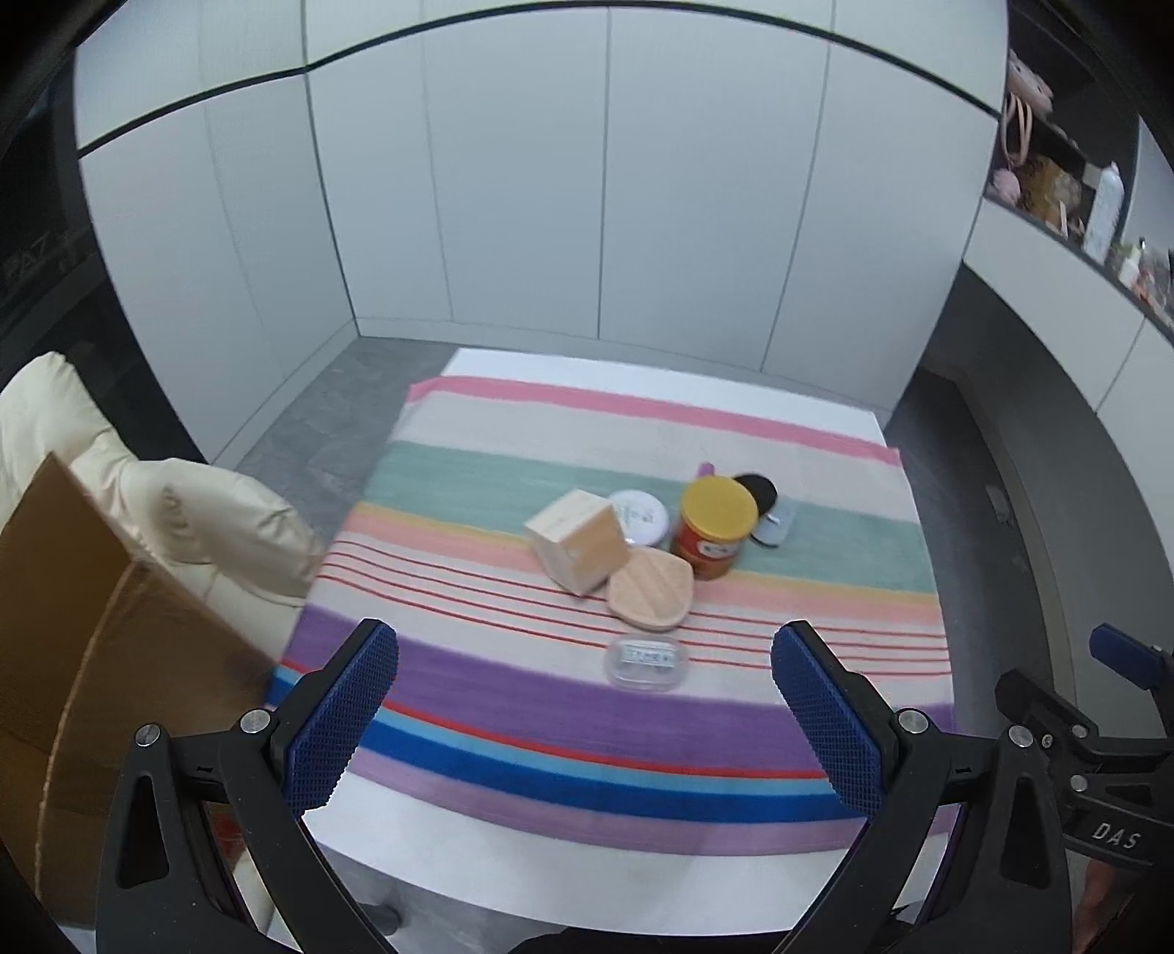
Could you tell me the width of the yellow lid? 0.057 m
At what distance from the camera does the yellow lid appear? 0.313 m
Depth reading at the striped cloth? 0.273 m
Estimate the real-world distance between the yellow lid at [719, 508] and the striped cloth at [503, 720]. 0.211 m
